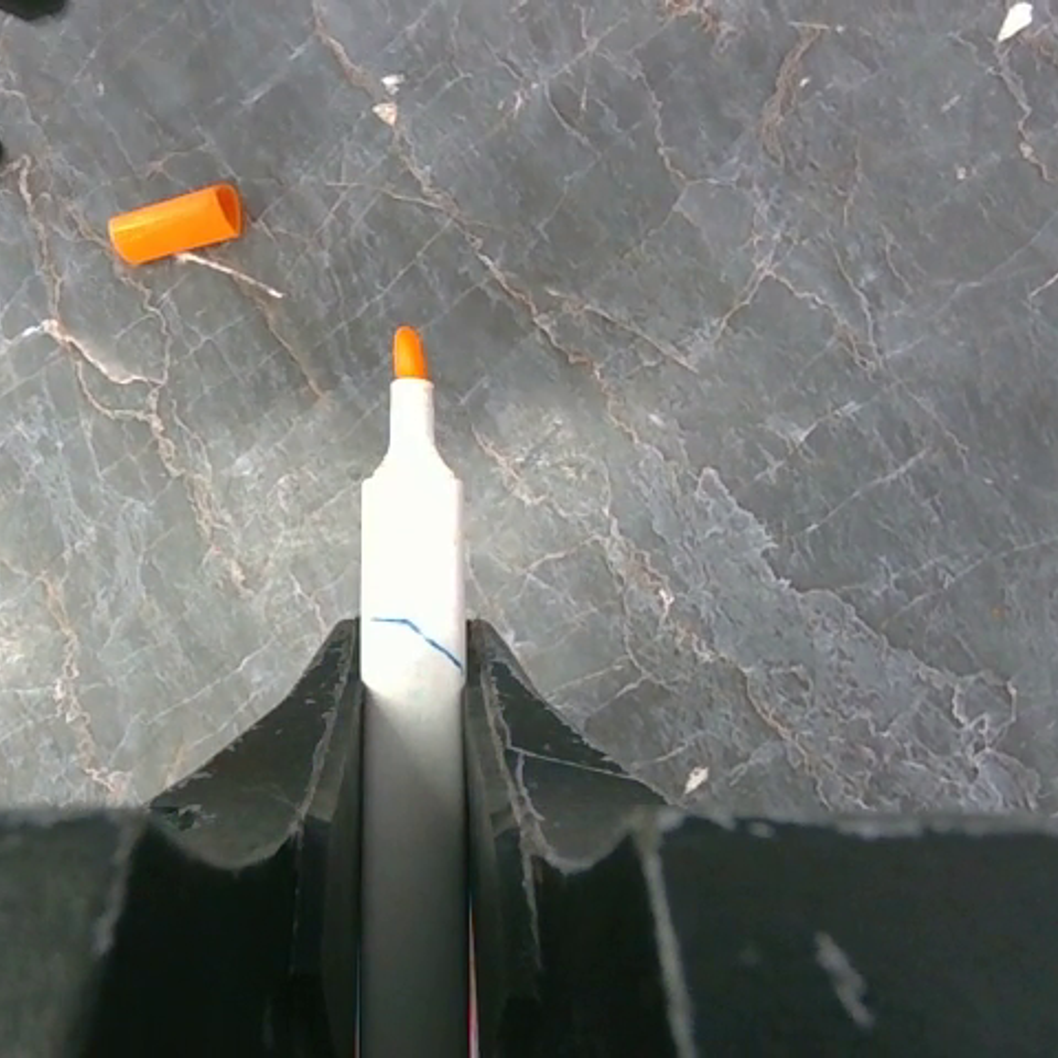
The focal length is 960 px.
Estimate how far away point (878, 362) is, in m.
0.182
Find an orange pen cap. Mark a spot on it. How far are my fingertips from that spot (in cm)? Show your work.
Where the fingertips would meet: pixel (417, 639), depth ~ 15.0 cm
Orange pen cap: pixel (188, 221), depth ~ 22.3 cm
Forward = object depth - fingertip depth = 22.3 - 15.0 = 7.3 cm
Right of the fingertips ~ -5.4 cm
Down from the fingertips ~ -9.0 cm
Straight-line distance = sqrt(forward**2 + right**2 + down**2) = sqrt(7.3**2 + (-5.4)**2 + (-9.0)**2) = 12.8 cm
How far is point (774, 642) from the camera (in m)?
0.182
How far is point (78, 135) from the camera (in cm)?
24.8
